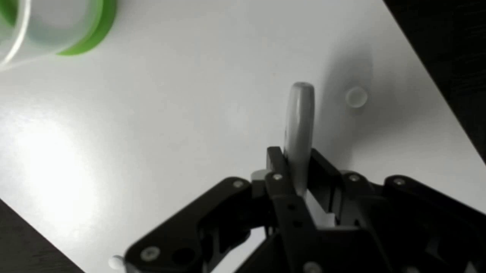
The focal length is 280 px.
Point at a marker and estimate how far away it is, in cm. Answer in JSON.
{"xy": [300, 117], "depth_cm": 14.2}
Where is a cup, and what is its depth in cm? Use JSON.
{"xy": [57, 28], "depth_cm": 16.7}
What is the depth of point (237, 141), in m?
0.183
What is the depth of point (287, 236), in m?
0.083
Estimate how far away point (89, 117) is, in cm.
18.9
